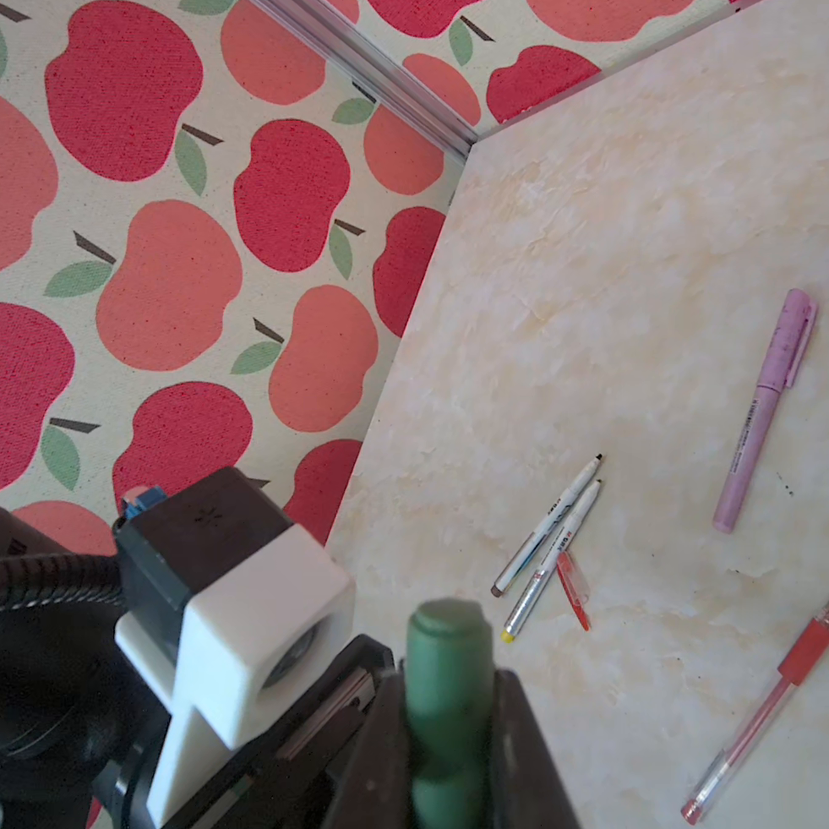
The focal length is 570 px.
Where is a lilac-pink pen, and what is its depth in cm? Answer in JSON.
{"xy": [796, 320], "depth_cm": 32.3}
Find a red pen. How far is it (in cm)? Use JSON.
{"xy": [819, 633], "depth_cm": 26.4}
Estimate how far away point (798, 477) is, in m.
0.302
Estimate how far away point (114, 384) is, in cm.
62.9
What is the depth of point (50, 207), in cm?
59.0
